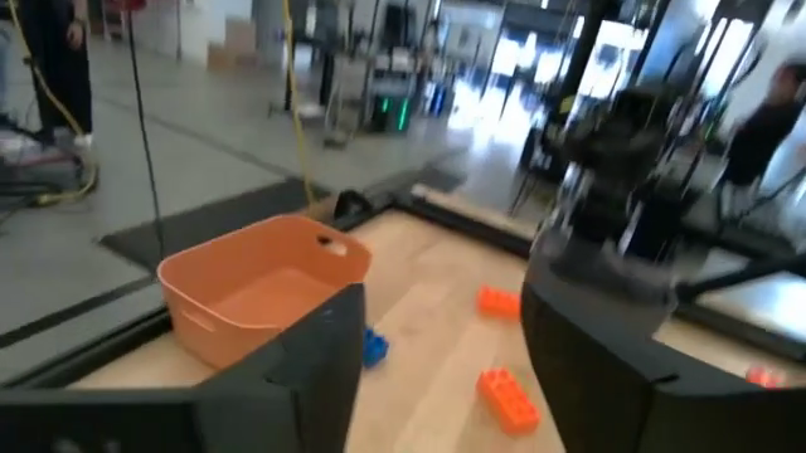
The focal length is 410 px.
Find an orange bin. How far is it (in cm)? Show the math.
Location: (253, 278)
Opposite edges: (173, 327), (329, 228)
Size in the image = sqrt((329 - 173)^2 + (327 - 228)^2) = 185 px
Physical size: about 20.7 cm
Distance from the camera = focal length * physical size / size in the image = 410 * 20.7 / 185 = 45.9 cm
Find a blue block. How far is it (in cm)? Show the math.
Location: (375, 345)
Opposite edges: (373, 367), (377, 334)
Size in the image = sqrt((377 - 373)^2 + (367 - 334)^2) = 33 px
Physical size: about 3.3 cm
Distance from the camera = focal length * physical size / size in the image = 410 * 3.3 / 33 = 41.0 cm
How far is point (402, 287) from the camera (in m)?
0.579
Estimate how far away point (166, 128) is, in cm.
363.2
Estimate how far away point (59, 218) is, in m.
2.093
